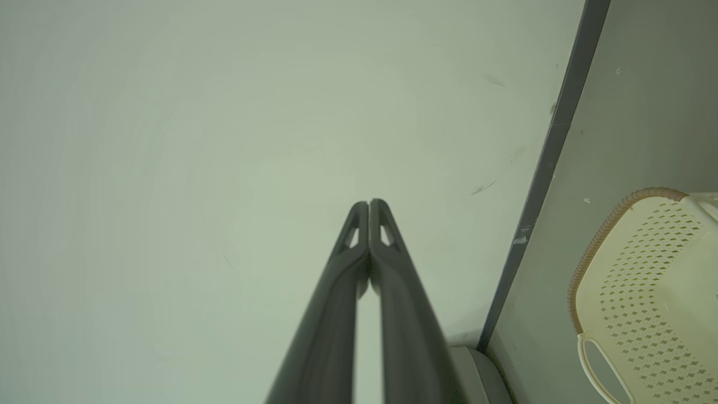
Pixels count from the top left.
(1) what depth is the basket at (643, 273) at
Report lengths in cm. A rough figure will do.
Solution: 43 cm
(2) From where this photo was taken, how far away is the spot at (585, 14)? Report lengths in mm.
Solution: 478 mm
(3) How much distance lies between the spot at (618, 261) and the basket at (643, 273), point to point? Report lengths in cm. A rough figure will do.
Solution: 5 cm
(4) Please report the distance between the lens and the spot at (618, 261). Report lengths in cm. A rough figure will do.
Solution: 43 cm
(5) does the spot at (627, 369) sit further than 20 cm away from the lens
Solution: Yes
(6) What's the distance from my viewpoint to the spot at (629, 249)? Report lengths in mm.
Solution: 410 mm
